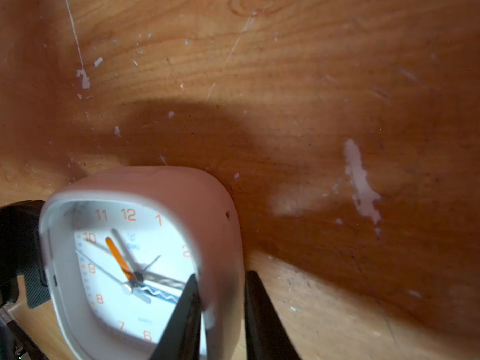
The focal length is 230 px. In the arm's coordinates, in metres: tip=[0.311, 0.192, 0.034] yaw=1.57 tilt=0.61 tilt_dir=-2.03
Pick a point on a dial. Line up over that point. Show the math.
Dial: pixel (121, 268)
Spot straight below the gripper: (226, 286)
Error right in the picture ≈ -0.053 m
Error up in the picture ≈ -0.006 m, ignoring height (the point only appears above the landing spot because of the viewpoint)
Picture right, in the arm's axes = (cos(yaw), sin(yaw)) = (cos(1.57), sin(1.57)) = (0.001, 1.000)
Picture up, in the arm's axes = (-sin(yaw), cos(yaw)) = (-1.000, 0.001)
Move = error right × picture right + error up × picture up = -0.053 × (0.001, 1.000) + (-0.006) × (-1.000, 0.001) = (0.006, -0.053) m
New position = tip + move = (0.311, 0.192) + (0.006, -0.053) = (0.317, 0.139) m
Distance to move = √(0.006² + (-0.053)²) = 0.053 m
Lined up already (within 0.02 m)? 0.053 ≥ 0.02, so no
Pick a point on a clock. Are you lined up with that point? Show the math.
Clock: pixel (126, 233)
Spot straight below the gripper: (226, 286)
Error right in the picture ≈ -0.049 m
Error up in the picture ≈ 0.012 m
Picture right, in the arm's axes = (cos(yaw), sin(yaw)) = (cos(1.57), sin(1.57)) = (0.001, 1.000)
Picture up, in the arm's axes = (-sin(yaw), cos(yaw)) = (-1.000, 0.001)
Move = error right × picture right + error up × picture up = -0.049 × (0.001, 1.000) + 0.012 × (-1.000, 0.001) = (-0.012, -0.049) m
New position = tip + move = (0.311, 0.192) + (-0.012, -0.049) = (0.299, 0.143) m
Distance to move = √((-0.012)² + (-0.049)²) = 0.050 m
Lined up (within 0.02 m)? 0.050 ≥ 0.02, so no
